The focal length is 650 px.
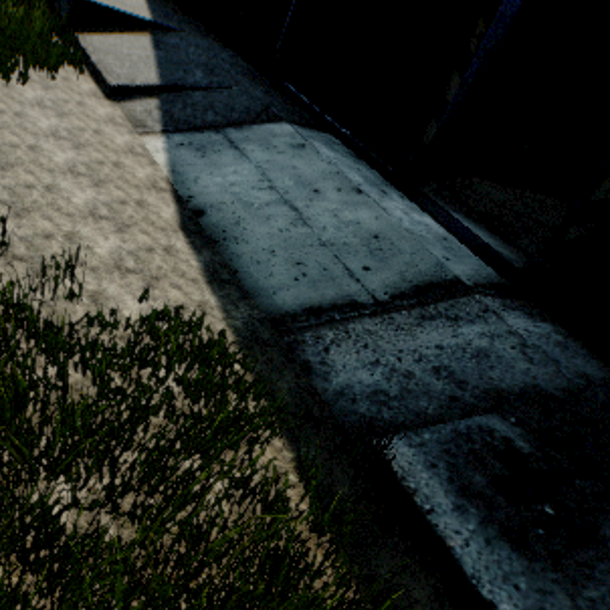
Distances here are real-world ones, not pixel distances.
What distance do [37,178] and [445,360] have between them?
4.48 metres

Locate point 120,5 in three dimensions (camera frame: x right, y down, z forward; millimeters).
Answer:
(-3576, -5572, 12891)

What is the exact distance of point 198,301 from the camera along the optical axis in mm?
5886

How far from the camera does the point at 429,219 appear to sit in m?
8.68

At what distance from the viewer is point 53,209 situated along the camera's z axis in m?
6.27

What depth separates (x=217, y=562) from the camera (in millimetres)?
3267

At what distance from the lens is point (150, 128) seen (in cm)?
937

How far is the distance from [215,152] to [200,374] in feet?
16.1

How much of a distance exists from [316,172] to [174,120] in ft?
7.92

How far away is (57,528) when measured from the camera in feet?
9.95

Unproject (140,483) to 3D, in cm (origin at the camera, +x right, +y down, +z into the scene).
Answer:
(-91, 99, 337)

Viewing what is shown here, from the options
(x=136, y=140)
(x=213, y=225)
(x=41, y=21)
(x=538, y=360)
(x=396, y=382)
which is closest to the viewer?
(x=396, y=382)

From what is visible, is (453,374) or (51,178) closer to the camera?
(453,374)

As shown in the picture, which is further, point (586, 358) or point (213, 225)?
point (213, 225)

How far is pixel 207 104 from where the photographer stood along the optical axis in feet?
33.9

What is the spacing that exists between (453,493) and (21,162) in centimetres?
548

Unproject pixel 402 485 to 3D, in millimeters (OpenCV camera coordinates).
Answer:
(672, 1281, 4480)

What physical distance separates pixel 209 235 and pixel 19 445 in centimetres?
448

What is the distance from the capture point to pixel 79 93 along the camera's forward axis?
31.7 ft

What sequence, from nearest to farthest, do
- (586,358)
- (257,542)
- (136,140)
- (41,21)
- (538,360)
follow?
(257,542) → (538,360) → (586,358) → (136,140) → (41,21)

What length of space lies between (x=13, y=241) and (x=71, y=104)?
171 inches

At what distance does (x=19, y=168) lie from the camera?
672 cm

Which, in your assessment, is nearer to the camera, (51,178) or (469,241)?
(51,178)
